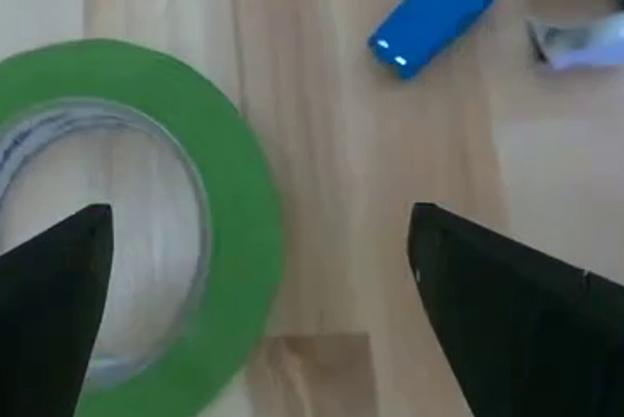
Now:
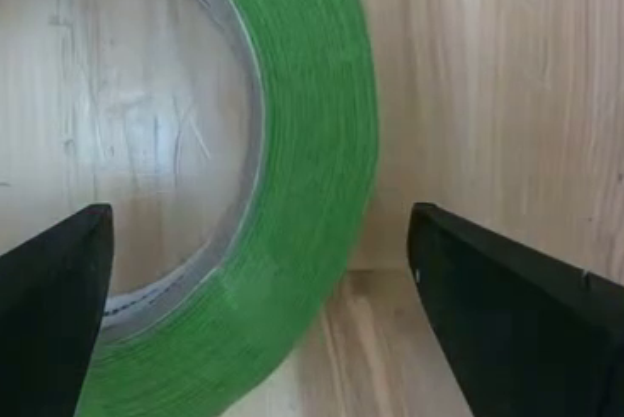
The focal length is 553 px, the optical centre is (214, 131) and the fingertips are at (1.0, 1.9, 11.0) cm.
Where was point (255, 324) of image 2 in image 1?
[210, 362]
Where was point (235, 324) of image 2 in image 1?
[196, 362]
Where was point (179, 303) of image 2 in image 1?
[157, 351]
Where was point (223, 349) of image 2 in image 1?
[188, 381]
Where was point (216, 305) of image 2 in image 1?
[183, 351]
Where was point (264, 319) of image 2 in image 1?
[215, 358]
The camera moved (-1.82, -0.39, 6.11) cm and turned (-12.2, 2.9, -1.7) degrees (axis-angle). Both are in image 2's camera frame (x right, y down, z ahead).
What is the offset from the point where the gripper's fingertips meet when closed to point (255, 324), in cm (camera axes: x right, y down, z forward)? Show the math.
In image 1: (210, 362)
Lens distortion: small
Without the rotation = (210, 362) rotated by (12.2, -2.9, 1.7) degrees = (178, 233)
Parallax in y = 233 - 324 = -91 px
Pixels from centre = 233 - 131 = 102 px
Depth = (focal length * move down - pixels from centre * move ahead) / parallax = (553 * (-0.39) - 102 * 6.11) / (-91) = (-215.67 - 623.22) / (-91) = -838.89 / (-91) = 9.2 cm
Right of the camera = (x - centre x) * depth / focal length = (255 - 214) * 9.2 / 553 = 0.7 cm
Down from the camera = (y - centre y) * depth / focal length = (324 - 131) * 9.2 / 553 = 3.2 cm
Offset = (right, down, depth) - fingertips = (0.7, 3.2, 9.2) - (1.0, 1.9, 11.0) = (-0.3, 1.3, -1.8) cm
Is that point where the fingertips would close? yes
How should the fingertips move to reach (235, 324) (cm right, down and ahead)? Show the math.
In image 1: (196, 362)
Lens distortion: small
Without the rotation = (196, 362) rotated by (12.2, -2.9, 1.7) degrees = (165, 233)
Parallax in y = 233 - 324 = -91 px
Pixels from centre = 233 - 131 = 102 px
Depth = (focal length * move down - pixels from centre * move ahead) / parallax = (553 * (-0.39) - 102 * 6.11) / (-91) = (-215.67 - 623.22) / (-91) = -838.89 / (-91) = 9.2 cm
Right of the camera = (x - centre x) * depth / focal length = (235 - 214) * 9.2 / 553 = 0.3 cm
Down from the camera = (y - centre y) * depth / focal length = (324 - 131) * 9.2 / 553 = 3.2 cm
Offset = (right, down, depth) - fingertips = (0.3, 3.2, 9.2) - (1.0, 1.9, 11.0) = (-0.7, 1.3, -1.8) cm
Is that point where the fingertips would close? yes
